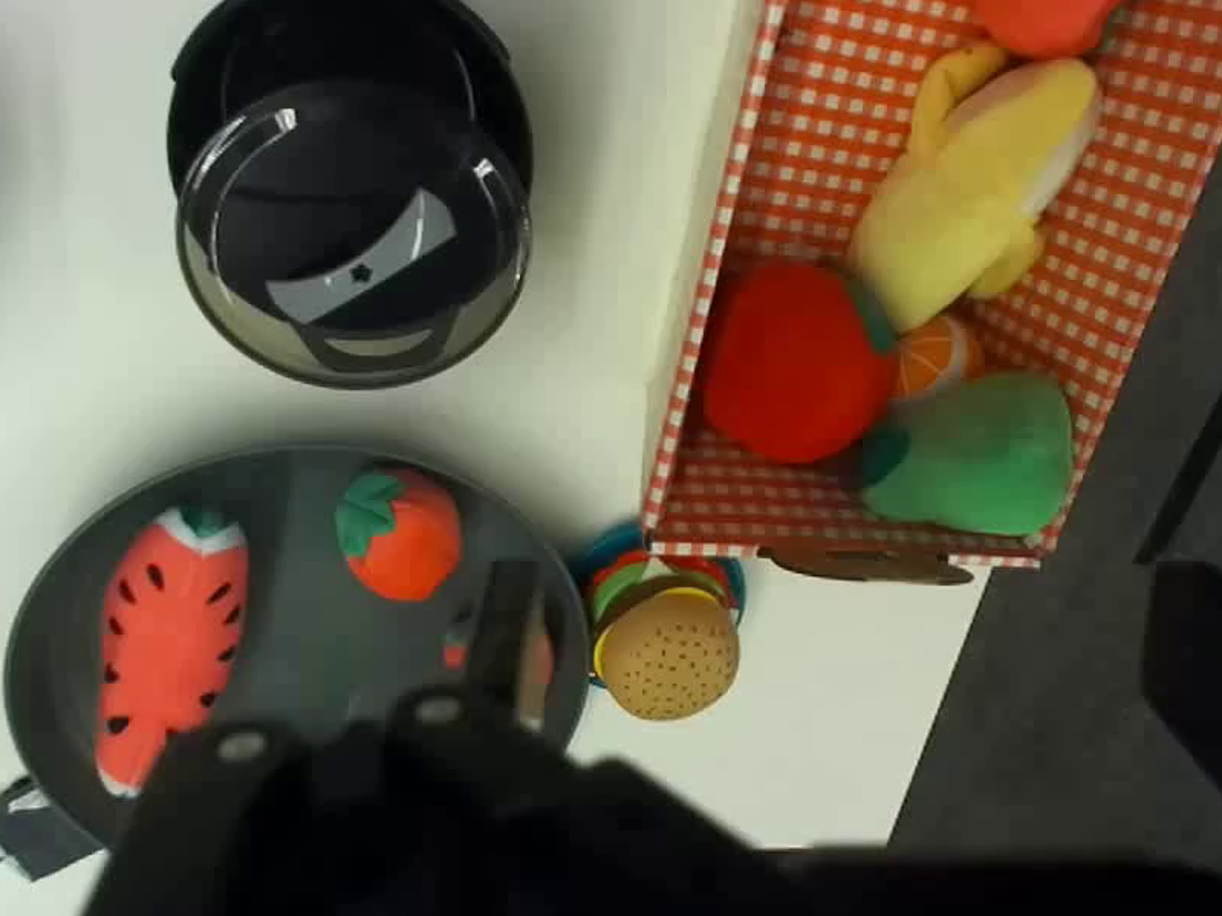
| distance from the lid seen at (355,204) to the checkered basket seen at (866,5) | 222 mm |
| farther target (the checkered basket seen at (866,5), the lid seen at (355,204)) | the checkered basket |
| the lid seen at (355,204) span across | 109 mm |
